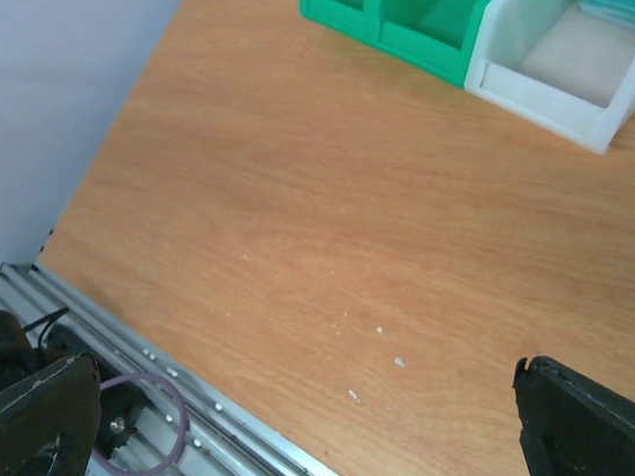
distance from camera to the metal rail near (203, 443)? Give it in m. 0.414 meters
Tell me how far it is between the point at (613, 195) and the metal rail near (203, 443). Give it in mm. 392 millimeters
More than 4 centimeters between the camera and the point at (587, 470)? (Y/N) Y
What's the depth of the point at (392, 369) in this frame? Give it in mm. 357 millimeters
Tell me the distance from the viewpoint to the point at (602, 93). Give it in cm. 34.7 centimeters
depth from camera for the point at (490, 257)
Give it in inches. 13.8 inches
